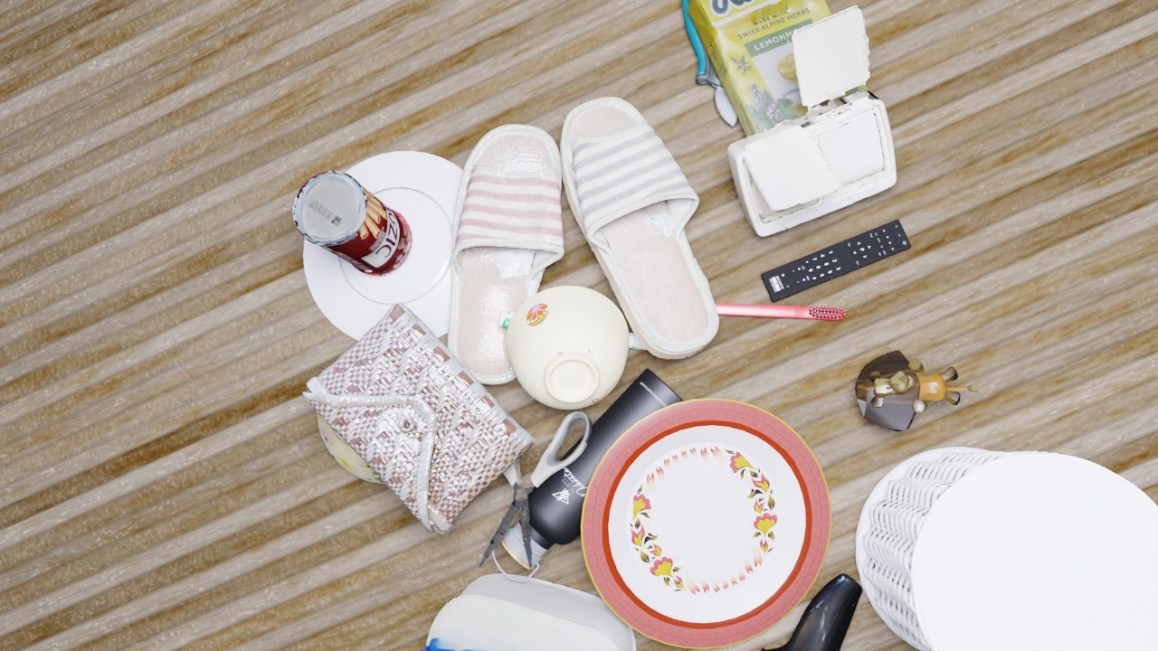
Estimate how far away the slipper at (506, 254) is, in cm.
81.3
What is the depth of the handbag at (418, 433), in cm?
74.8
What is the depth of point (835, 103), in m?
0.672
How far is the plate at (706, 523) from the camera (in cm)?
75.3
